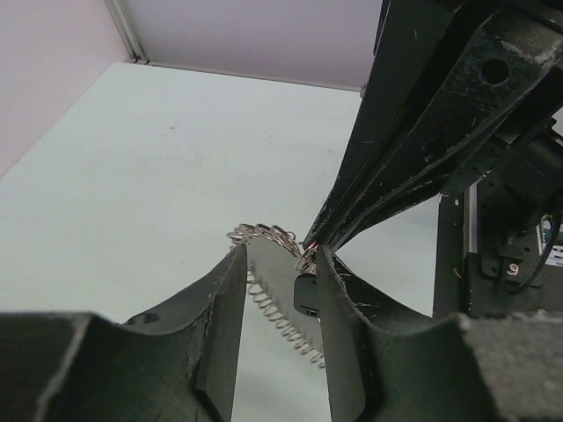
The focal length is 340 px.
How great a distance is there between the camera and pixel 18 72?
56.7 cm

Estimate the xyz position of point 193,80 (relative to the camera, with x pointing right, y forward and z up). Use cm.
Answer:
(-18.8, 70.3, 27.4)

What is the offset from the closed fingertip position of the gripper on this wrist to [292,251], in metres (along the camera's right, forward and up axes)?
(0.006, 0.040, -0.003)

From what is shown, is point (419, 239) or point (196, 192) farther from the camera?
point (196, 192)

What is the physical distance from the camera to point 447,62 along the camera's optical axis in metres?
0.11

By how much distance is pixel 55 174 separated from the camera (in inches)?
22.57

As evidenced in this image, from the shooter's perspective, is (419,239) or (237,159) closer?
(419,239)

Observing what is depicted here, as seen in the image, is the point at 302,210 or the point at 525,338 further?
the point at 302,210

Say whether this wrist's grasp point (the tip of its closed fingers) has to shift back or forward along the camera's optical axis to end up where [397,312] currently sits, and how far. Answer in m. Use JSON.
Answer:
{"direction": "back", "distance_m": 0.069}

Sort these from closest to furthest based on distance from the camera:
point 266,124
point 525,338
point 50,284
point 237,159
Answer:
point 525,338, point 50,284, point 237,159, point 266,124

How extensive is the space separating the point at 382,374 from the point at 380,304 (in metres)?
0.03

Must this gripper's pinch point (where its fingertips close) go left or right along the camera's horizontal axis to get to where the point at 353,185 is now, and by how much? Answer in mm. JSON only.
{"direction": "right", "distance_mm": 32}

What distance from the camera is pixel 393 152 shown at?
0.14 meters

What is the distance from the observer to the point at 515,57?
0.10m

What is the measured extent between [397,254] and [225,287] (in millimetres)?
397

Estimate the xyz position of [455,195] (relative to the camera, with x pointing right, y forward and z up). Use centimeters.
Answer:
(25.5, 51.0, 2.7)

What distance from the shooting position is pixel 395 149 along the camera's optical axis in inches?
5.45

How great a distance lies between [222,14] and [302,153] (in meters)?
0.36

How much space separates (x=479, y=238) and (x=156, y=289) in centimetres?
43.1

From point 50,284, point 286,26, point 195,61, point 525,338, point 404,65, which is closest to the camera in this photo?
point 525,338

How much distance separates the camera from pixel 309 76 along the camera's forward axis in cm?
73.6

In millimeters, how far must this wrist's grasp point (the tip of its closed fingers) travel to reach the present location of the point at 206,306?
67

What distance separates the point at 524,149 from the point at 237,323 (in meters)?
0.39

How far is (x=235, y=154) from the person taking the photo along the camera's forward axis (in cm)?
57.7

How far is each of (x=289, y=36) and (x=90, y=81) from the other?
421mm

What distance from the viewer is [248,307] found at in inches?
16.77

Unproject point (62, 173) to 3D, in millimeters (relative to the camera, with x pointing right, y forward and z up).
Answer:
(-375, 574, 67)
